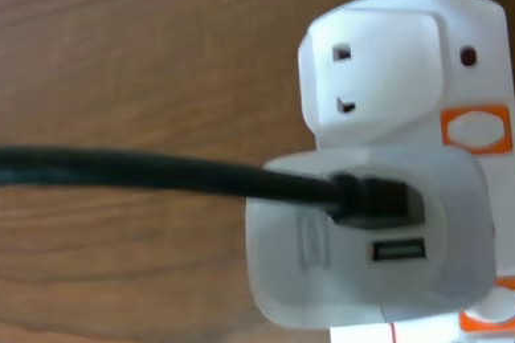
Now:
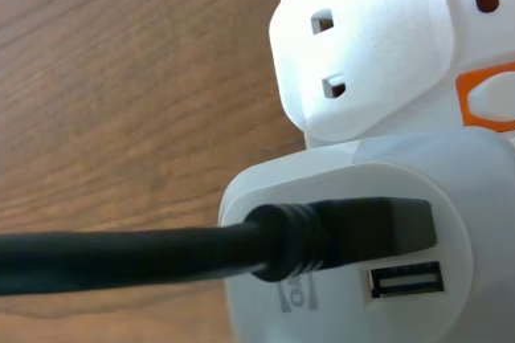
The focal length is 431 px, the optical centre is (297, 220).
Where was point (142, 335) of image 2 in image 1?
[133, 303]
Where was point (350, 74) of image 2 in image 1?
[360, 97]
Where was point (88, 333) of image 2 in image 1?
[76, 299]
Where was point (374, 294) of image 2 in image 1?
[374, 259]
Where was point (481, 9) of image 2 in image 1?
[463, 63]
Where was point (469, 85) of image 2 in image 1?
[449, 117]
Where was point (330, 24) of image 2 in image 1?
[347, 55]
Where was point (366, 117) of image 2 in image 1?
[369, 131]
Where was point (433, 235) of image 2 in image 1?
[423, 216]
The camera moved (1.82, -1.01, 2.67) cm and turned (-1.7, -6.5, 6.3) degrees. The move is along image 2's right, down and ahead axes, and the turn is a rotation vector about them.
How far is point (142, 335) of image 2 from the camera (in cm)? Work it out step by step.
Same point in image 1: (133, 303)
Lens distortion: small
Corrected for the turn = (133, 303) rotated by (1.7, 6.5, -6.3) degrees = (196, 301)
Parallax in x = 196 - 142 = 54 px
Pixels from centre = 196 - 297 = -101 px
Depth = (focal length * move right - pixels from centre * move ahead) / parallax = (431 * 1.82 - (-101) * 2.67) / 54 = (784.42 - (-269.67)) / 54 = 1054.09 / 54 = 19.5 cm
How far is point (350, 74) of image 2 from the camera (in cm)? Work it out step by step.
Same point in image 1: (360, 97)
Lens distortion: small
Corrected for the turn = (360, 97) rotated by (1.7, 6.5, -6.3) degrees = (397, 71)
Parallax in x = 397 - 350 = 47 px
Pixels from centre = 397 - 297 = 100 px
Depth = (focal length * move right - pixels from centre * move ahead) / parallax = (431 * 1.82 - 100 * 2.67) / 47 = (784.42 - 267) / 47 = 517.42 / 47 = 11.0 cm
